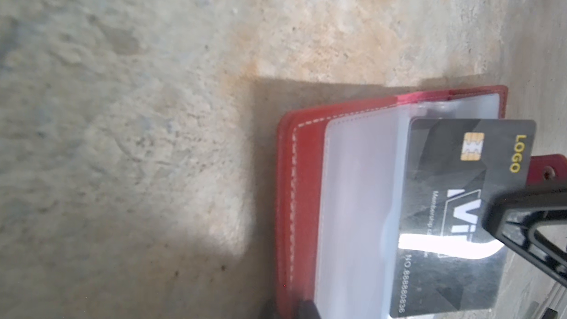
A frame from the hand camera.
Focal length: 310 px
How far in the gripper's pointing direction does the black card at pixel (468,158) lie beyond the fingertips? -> Around 48mm forward.
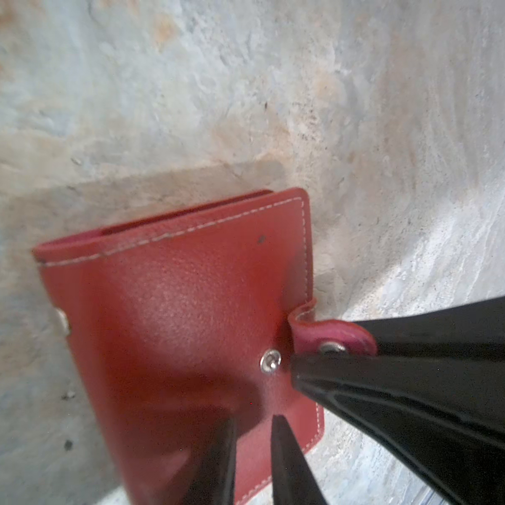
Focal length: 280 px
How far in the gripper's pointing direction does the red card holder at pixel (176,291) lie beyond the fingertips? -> Around 11mm forward.
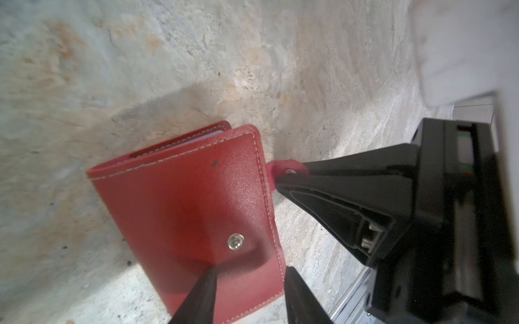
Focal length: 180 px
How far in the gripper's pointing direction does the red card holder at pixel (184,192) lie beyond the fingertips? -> Around 10mm forward.
